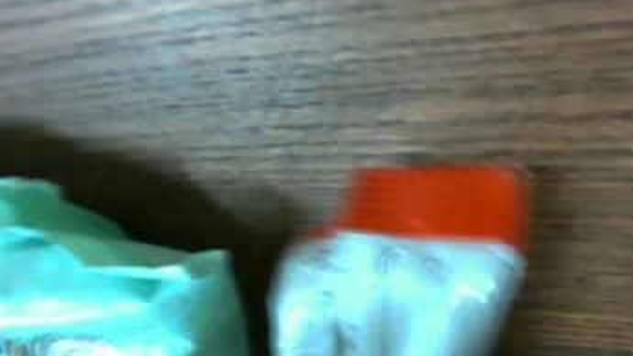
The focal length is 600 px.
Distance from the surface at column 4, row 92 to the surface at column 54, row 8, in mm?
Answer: 21 mm
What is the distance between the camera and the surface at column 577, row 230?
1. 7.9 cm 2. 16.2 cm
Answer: 1
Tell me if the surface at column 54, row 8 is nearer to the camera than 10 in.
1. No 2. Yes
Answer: 2
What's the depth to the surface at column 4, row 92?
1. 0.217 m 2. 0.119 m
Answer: 2
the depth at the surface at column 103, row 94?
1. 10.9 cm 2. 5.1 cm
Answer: 1
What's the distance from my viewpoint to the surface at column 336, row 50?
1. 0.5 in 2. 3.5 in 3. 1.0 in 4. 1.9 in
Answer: 2
